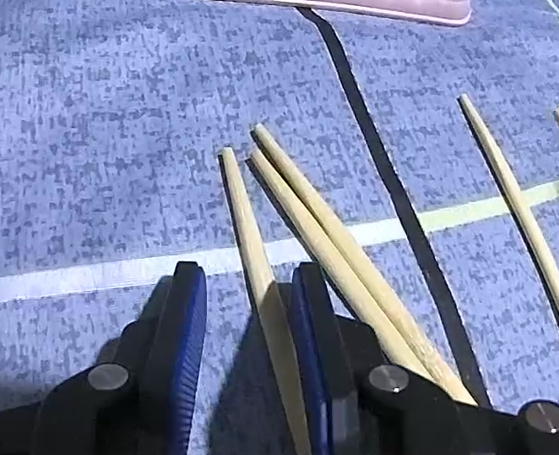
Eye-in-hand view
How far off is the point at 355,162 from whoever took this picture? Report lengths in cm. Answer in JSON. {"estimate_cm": 16.2}
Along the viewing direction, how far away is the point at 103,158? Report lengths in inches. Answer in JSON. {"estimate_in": 5.5}
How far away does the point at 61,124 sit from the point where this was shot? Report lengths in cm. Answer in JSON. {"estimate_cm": 14.1}
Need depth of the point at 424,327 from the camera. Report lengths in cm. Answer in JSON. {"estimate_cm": 14.0}
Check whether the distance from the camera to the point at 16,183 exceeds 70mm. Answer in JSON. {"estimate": true}
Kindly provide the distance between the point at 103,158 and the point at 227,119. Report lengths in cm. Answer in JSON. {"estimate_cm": 4.1}
